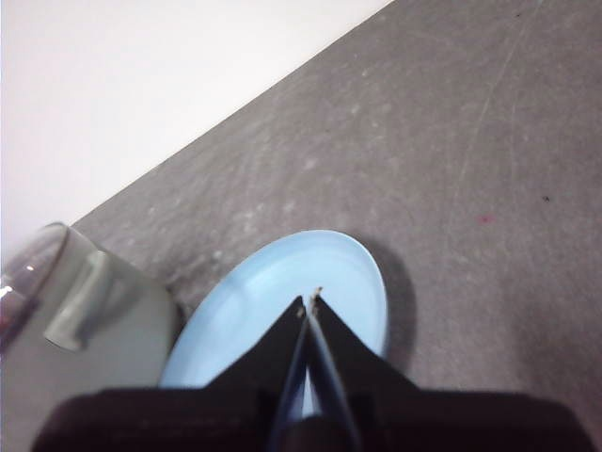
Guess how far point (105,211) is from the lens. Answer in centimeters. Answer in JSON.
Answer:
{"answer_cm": 94}
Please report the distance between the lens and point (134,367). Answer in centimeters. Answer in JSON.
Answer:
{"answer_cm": 32}
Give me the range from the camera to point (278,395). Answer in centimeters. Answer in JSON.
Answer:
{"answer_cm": 8}
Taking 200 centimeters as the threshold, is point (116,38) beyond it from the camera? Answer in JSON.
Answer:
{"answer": false}
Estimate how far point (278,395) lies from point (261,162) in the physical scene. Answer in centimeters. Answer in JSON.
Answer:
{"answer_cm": 51}
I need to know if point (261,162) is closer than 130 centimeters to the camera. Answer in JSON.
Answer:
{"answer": true}
